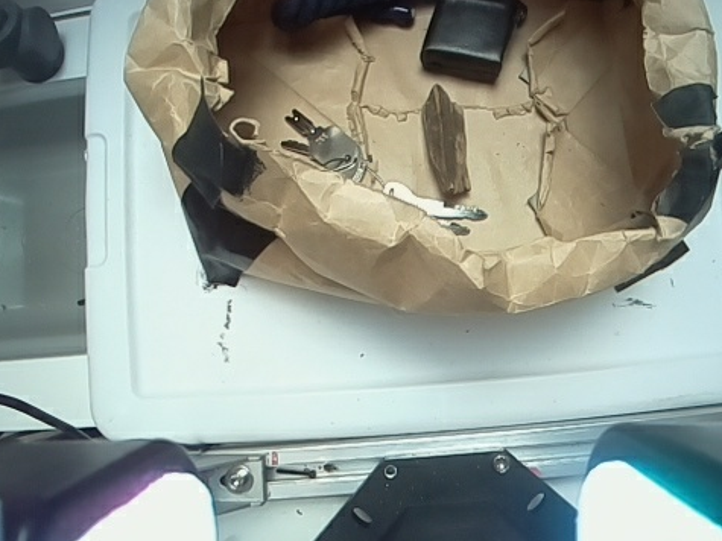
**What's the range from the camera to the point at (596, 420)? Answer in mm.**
275

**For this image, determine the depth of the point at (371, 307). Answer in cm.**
28.8

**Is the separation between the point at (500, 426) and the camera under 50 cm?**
yes

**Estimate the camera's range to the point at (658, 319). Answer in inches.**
11.1

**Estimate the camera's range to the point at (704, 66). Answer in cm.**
19.0

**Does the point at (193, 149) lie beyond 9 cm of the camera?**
yes

